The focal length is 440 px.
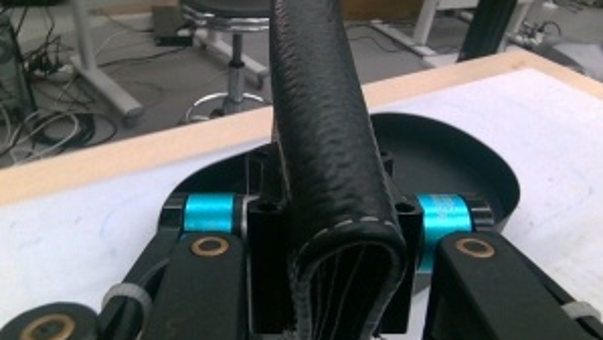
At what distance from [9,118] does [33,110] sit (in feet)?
0.263

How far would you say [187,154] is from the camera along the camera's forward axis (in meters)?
0.398

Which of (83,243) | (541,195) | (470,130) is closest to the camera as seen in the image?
(83,243)

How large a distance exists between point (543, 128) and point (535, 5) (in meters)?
3.286

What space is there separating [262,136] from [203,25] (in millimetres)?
729

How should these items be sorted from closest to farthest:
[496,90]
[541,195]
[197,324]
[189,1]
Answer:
[197,324]
[541,195]
[496,90]
[189,1]

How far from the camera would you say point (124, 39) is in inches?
79.50

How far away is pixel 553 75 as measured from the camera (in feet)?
2.182

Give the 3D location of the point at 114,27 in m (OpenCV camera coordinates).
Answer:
(-0.923, -0.702, 2.115)

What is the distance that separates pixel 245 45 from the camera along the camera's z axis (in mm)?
2130

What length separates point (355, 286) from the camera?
0.081 meters

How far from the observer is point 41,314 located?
59 mm

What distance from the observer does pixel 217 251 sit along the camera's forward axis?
0.242 ft

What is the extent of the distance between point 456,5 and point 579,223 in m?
2.077

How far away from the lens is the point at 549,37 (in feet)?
8.773

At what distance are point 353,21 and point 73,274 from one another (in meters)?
2.517

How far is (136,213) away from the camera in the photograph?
1.037 feet

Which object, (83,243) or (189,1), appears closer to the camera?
(83,243)

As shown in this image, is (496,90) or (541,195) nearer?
(541,195)

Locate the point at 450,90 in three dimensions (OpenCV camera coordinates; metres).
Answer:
(0.180, -0.098, 0.548)

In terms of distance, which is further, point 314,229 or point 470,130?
point 470,130

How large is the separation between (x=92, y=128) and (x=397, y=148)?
1.291 m

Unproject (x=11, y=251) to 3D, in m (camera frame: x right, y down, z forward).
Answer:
(-0.190, 0.054, 0.274)
